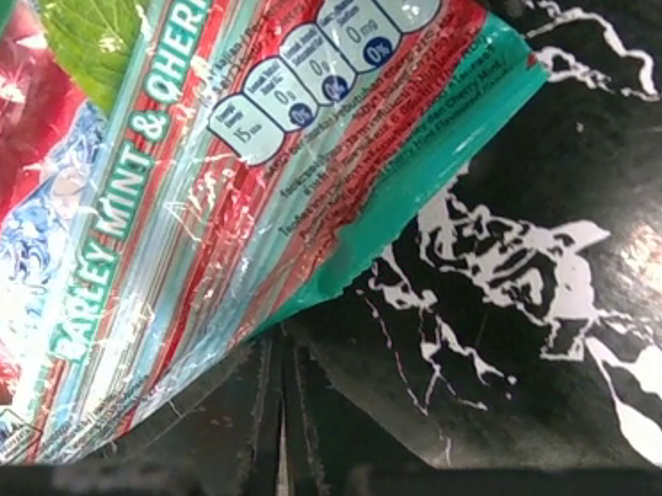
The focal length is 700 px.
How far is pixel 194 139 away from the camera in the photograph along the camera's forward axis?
10.5cm

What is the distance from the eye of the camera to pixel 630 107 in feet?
0.431

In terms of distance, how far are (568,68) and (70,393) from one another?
0.110 meters

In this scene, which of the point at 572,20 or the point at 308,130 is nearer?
the point at 308,130

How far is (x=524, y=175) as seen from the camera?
0.455 feet

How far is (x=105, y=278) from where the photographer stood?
11.2 cm

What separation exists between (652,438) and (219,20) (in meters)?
0.113

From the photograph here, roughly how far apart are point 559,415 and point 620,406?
0.038 ft

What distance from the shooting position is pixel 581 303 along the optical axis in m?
0.139

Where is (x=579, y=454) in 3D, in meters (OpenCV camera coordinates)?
(0.050, 0.042, 0.144)

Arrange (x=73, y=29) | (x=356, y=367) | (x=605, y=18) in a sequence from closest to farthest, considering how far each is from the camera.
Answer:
(x=73, y=29) < (x=605, y=18) < (x=356, y=367)

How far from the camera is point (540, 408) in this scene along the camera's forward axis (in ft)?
0.475

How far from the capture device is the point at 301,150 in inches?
4.16

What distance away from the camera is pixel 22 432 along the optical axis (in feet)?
0.421

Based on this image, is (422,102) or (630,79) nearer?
(422,102)

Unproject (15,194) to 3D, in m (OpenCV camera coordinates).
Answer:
(-0.051, -0.009, 0.109)

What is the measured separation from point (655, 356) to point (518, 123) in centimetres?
5.2

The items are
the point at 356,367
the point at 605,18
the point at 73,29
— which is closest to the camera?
the point at 73,29

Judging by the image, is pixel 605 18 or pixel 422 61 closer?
pixel 422 61

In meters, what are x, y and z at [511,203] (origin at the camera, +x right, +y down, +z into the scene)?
(0.035, -0.009, 0.140)

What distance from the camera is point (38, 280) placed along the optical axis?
0.370ft

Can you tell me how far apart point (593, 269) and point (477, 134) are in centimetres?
4.5

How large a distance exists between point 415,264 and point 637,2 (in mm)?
63
